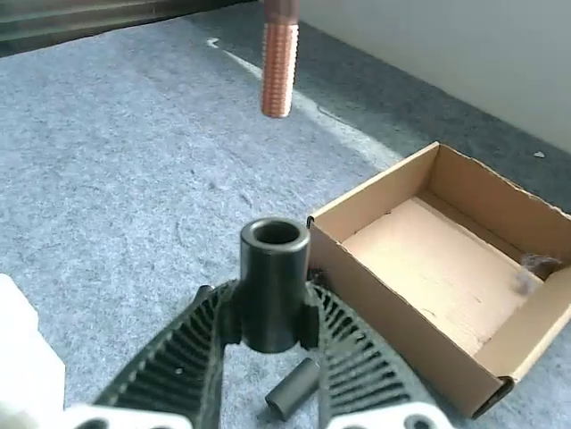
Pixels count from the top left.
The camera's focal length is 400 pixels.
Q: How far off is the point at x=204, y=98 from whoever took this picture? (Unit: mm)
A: About 475 millimetres.
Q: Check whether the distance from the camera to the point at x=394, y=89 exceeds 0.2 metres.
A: Yep.
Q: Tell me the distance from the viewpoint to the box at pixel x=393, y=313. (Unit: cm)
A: About 24.4 centimetres.
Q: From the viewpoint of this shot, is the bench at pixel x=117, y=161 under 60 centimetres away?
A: Yep.
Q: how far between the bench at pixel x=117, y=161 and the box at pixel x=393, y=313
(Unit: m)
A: About 0.291 metres.
